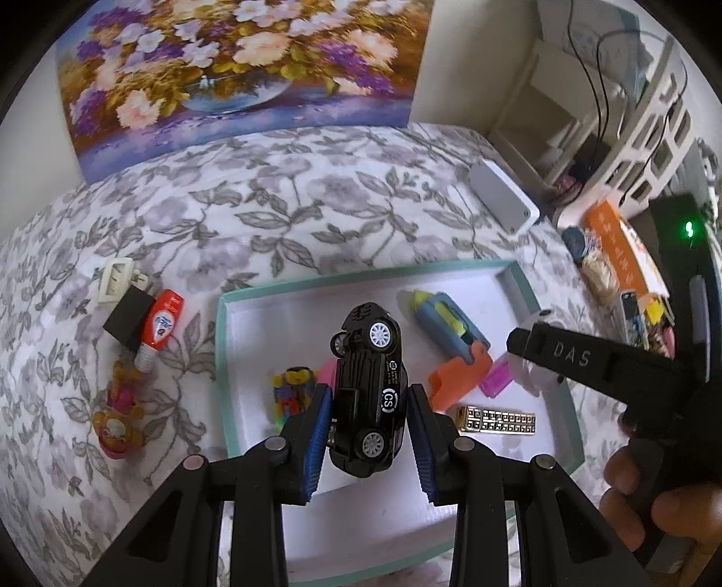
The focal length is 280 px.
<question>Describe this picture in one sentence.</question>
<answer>A black gripper holds a black toy car over a white tray with a teal rim that has several small colourful items in it, on a floral cloth with a few more small items to the left and a flower picture behind.</answer>
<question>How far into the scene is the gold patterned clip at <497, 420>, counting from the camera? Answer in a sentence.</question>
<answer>It's about 19.9 cm away.</answer>
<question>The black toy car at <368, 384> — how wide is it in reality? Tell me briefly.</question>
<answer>2.9 cm wide.</answer>
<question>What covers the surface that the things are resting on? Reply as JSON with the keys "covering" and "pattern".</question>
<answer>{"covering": "cloth", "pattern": "grey flowers and leaves on white"}</answer>
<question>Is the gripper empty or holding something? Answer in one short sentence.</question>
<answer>The gripper is holding something between its jaws.</answer>
